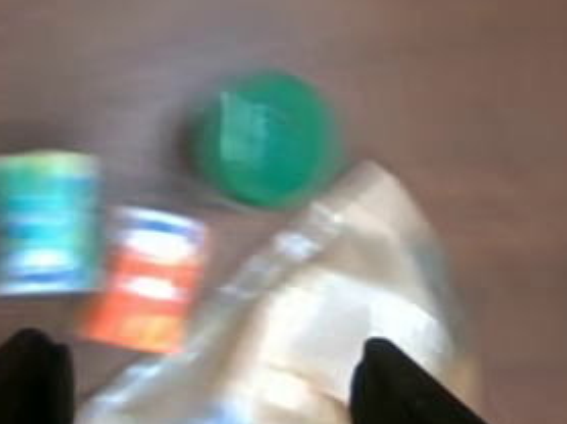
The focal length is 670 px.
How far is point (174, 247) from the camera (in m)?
0.36
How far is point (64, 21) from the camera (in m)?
0.39
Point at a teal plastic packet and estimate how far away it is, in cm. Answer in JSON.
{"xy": [33, 186], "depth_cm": 34.8}
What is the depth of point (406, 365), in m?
0.08
